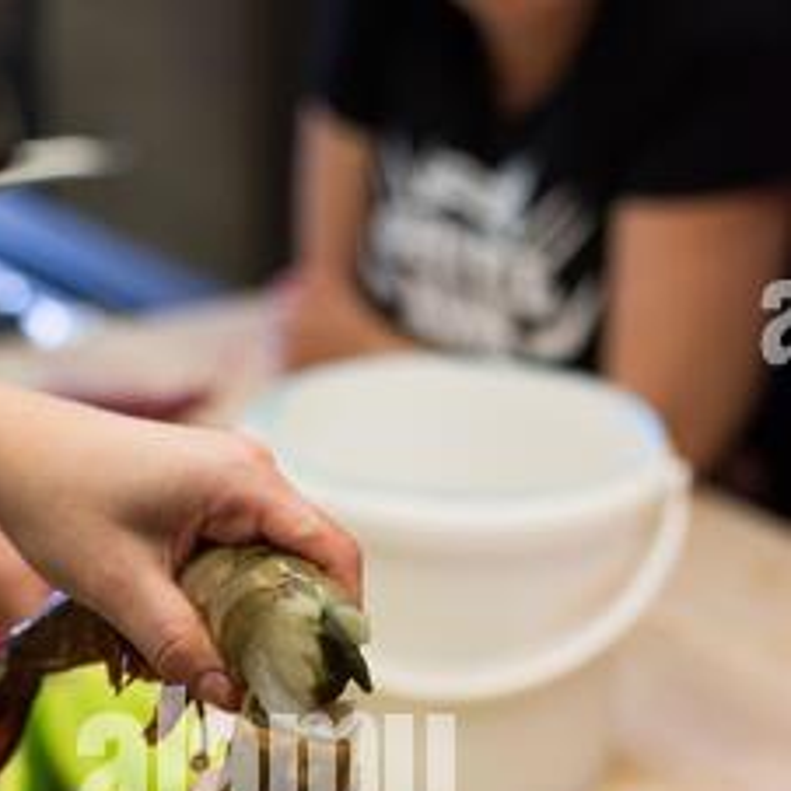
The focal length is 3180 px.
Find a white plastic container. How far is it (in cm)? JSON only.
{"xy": [491, 551], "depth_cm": 177.1}
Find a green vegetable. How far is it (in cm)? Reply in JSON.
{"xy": [54, 782], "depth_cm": 183.3}
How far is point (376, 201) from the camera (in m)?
2.58
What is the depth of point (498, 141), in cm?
243.5
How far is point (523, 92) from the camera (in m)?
2.42
